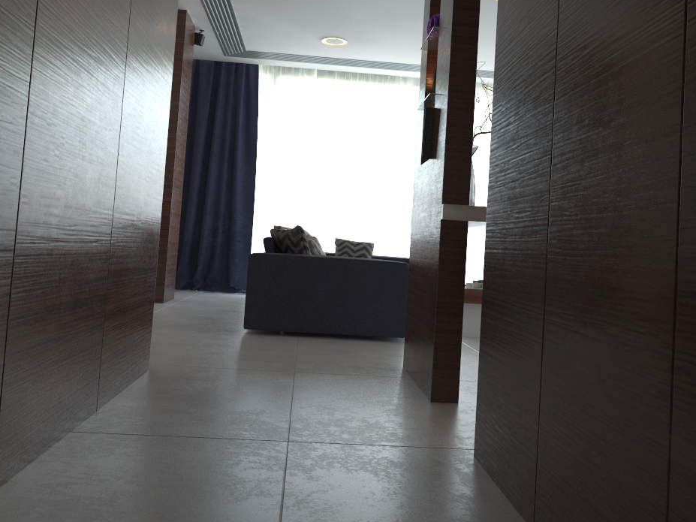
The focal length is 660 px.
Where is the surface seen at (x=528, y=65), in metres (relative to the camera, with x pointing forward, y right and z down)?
(1.60, 0.44, -0.48)

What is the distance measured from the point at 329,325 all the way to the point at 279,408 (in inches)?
71.9

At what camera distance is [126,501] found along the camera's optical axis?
1.45 metres

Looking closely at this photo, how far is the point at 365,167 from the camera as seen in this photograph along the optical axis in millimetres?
7497

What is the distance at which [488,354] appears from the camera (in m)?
1.82

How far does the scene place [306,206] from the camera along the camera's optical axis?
294 inches

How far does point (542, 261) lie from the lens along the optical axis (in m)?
1.44

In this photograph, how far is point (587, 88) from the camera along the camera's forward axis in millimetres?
1238

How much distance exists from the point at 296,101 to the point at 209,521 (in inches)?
254

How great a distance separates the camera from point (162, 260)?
5694 millimetres

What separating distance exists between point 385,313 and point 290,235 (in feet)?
2.61

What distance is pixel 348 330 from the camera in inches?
164

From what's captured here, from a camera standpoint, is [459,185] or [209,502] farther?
[459,185]

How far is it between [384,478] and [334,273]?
250cm

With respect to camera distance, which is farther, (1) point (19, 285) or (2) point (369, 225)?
(2) point (369, 225)

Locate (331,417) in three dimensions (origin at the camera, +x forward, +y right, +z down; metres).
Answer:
(2.26, -0.05, 0.52)

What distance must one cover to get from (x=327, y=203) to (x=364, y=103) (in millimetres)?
1227

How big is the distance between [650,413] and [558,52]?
0.79 m

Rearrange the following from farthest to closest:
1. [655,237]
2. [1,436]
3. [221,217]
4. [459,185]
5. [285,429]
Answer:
[221,217]
[459,185]
[285,429]
[1,436]
[655,237]

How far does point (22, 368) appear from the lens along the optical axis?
1539 millimetres

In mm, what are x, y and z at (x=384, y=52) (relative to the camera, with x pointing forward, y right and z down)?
(6543, 363, -2093)

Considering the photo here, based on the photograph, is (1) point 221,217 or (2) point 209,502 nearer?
(2) point 209,502

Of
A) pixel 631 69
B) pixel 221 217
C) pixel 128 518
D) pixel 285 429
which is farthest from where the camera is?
pixel 221 217
